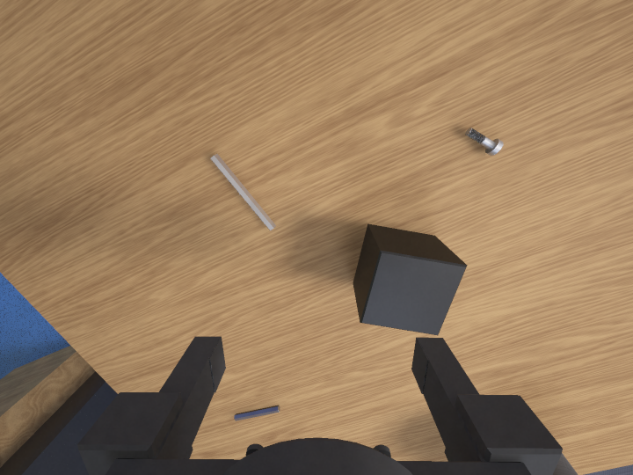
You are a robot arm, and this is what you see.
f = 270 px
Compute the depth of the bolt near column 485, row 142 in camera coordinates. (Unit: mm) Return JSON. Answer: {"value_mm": 192}
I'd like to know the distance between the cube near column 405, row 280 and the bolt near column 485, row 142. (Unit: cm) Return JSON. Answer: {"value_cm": 11.6}
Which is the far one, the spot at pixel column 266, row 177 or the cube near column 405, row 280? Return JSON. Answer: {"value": "spot at pixel column 266, row 177"}
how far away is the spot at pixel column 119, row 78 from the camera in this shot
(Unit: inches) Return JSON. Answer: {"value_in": 7.6}
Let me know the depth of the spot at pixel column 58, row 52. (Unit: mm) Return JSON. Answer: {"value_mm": 189}
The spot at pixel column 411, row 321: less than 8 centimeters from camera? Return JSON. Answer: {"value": false}
